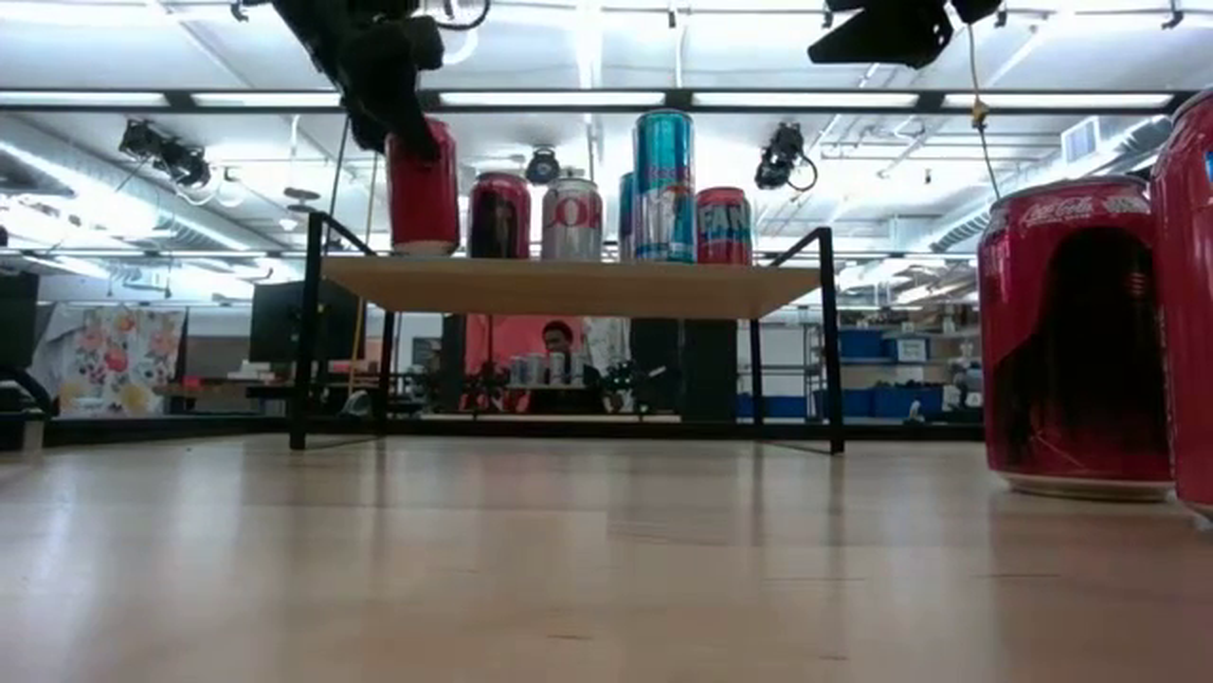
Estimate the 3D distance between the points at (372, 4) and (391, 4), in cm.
2.4
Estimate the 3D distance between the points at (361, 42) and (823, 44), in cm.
35.3
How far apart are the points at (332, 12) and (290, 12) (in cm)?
3.6
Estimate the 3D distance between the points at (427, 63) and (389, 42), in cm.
12.0
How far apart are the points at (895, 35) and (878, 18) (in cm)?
1.6
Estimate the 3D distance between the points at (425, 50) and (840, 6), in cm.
40.0
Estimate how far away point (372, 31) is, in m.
0.50
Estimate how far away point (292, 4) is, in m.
0.55
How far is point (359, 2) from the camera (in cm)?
59.5
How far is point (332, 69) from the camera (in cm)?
55.8
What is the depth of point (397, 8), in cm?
62.6
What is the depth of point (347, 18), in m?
0.56
